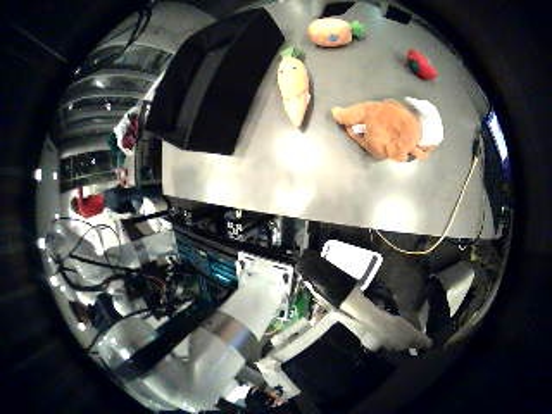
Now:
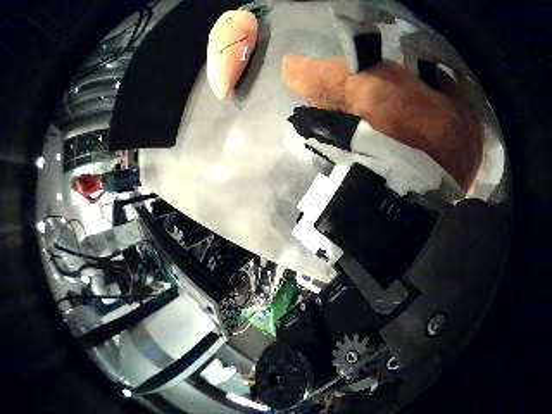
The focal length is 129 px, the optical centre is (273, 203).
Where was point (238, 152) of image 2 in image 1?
[304, 158]
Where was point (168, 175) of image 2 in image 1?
[222, 180]
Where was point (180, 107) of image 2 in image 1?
[240, 126]
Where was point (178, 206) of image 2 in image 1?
[236, 204]
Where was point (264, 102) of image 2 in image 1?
[318, 131]
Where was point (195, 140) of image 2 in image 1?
[262, 151]
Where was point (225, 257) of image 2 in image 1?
hidden
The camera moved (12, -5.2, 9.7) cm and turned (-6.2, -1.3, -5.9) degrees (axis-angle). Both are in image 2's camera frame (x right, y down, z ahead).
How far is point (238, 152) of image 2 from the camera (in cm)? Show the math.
In image 1: (304, 158)
Lens distortion: small
Corrected for the turn = (304, 158) rotated by (6.2, 1.3, 5.9) degrees = (314, 145)
Disparity in x = 314 - 238 = 76 px
Pixels from centre = 314 - 273 = 41 px
Depth = (focal length × move right - pixels from centre × move ahead) / disparity = (129 × 12 - 41 × 9.7) / 76 = (1548 - 397.7) / 76 = 1150.3 / 76 = 15.1 cm
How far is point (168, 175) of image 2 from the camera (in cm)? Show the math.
In image 1: (222, 180)
Lens distortion: too large to triangulate
Depth by eye ≈ 25.1 cm
